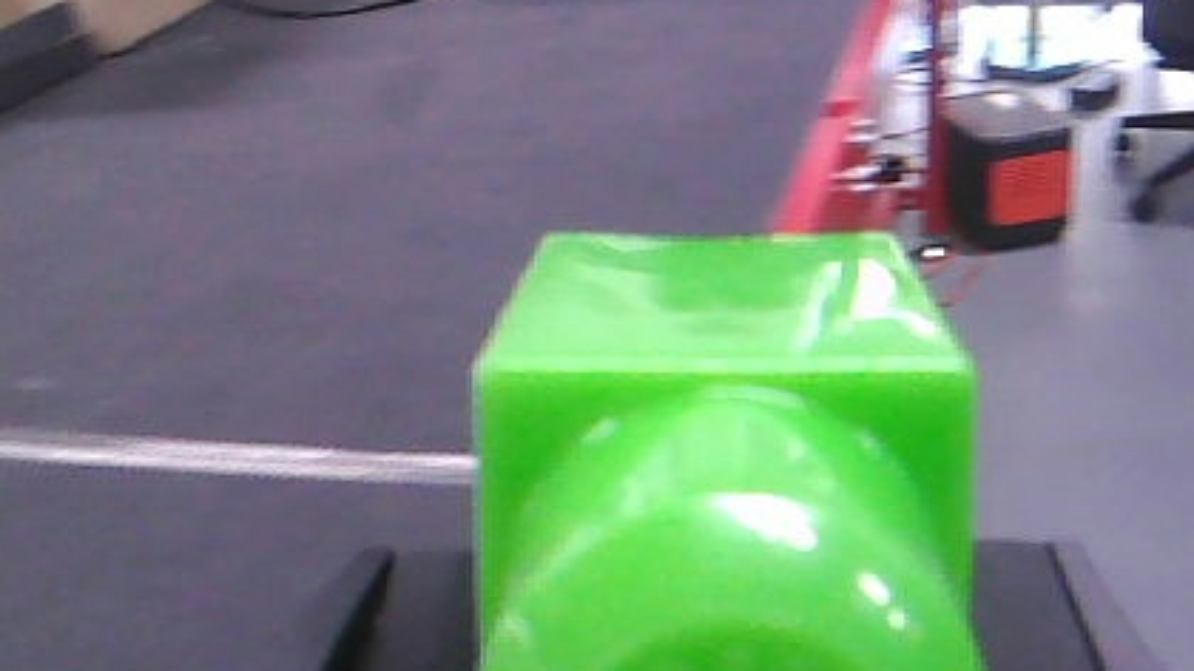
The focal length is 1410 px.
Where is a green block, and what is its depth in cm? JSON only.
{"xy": [720, 476], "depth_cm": 8.9}
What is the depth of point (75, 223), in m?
1.210
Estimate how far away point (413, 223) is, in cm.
114.9
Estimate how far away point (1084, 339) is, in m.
2.555
